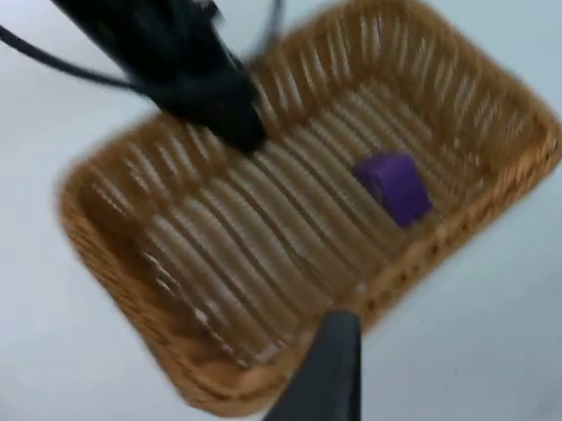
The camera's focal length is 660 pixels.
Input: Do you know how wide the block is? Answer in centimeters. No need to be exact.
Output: 5 cm
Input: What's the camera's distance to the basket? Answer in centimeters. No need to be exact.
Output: 52 cm
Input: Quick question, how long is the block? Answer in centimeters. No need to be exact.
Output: 7 cm
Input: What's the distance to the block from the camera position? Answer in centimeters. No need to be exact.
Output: 55 cm
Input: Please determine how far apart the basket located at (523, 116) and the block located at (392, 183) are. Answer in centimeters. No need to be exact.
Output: 12 cm
